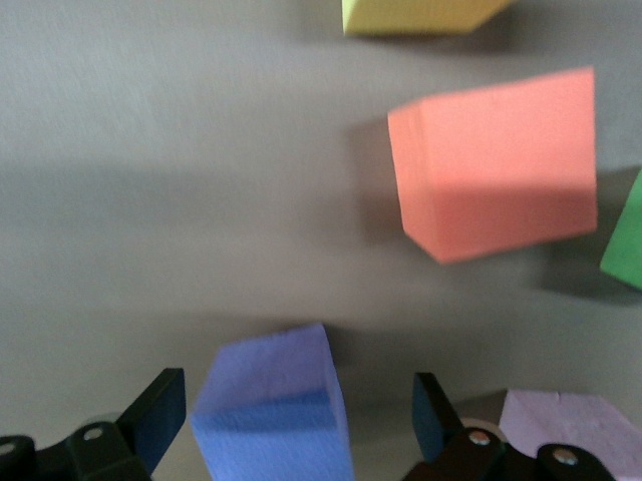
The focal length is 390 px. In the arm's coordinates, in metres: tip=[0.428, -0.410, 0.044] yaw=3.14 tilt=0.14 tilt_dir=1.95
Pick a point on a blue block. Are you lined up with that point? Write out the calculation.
Blue block: pixel (273, 405)
Spot straight below the gripper: (299, 391)
Gap right in the picture ≈ -0.011 m
Gap up in the picture ≈ -0.004 m
Picture right, in the arm's axes = (cos(yaw), sin(yaw)) = (cos(3.14), sin(3.14)) = (-1.000, 0.002)
Picture up, in the arm's axes = (-sin(yaw), cos(yaw)) = (-0.002, -1.000)
Move = gap right * picture right + gap up * picture up = -0.011 * (-1.000, 0.002) + (-0.004) * (-0.002, -1.000) = (0.011, 0.004) m
New position = tip + move = (0.428, -0.410) + (0.011, 0.004) = (0.439, -0.406) m
Length of the move = sqrt(0.011^2 + 0.004^2) = 0.012 m
Lined up (within 0.02 m)? 0.012 < 0.02, so yes
